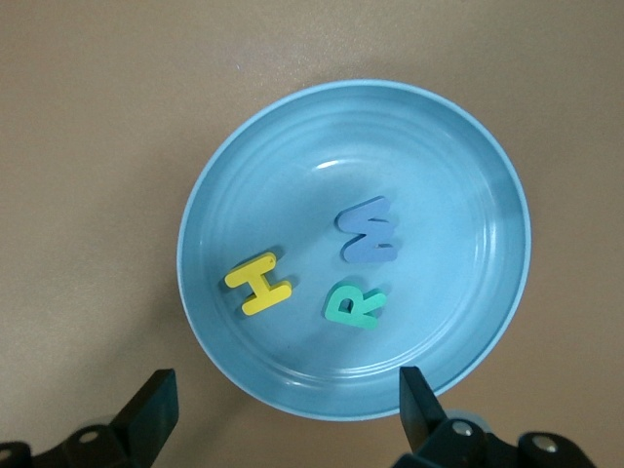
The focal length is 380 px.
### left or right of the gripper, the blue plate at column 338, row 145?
right

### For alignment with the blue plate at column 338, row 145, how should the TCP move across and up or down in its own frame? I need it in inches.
right by 1.0, then up by 4.1

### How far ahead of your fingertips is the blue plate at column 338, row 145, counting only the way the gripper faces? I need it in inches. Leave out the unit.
2.2

